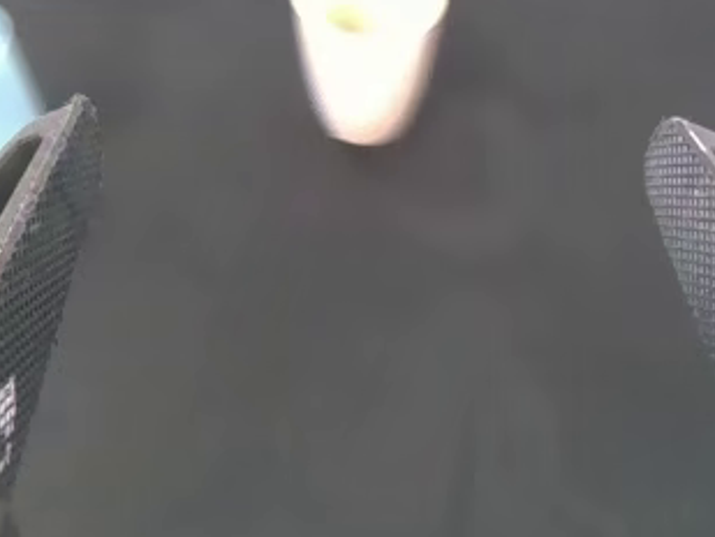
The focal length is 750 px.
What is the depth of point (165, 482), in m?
0.35
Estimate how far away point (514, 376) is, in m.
0.38
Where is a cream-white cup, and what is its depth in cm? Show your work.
Pixel: (364, 40)
Opposite edges: (295, 26), (434, 62)
Apparent span = sqrt((434 - 295)^2 + (62 - 26)^2) = 144 px
Actual span: about 8.0 cm
Depth = focal length * actual span / apparent span = 750 * 8.0 / 144 = 41.7 cm
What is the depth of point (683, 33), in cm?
54.0
